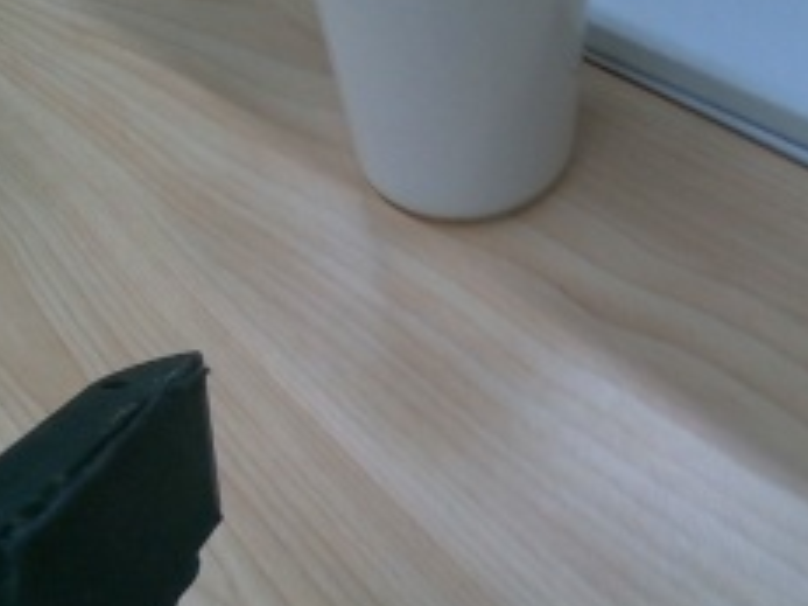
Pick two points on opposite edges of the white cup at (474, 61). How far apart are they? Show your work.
Physical span ≈ 6.2 cm
Edges: (334, 61), (578, 61)
Apparent span = 578 - 334 = 244 px
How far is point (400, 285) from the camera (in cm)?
20.6
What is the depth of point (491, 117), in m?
0.19
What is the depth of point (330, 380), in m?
0.19
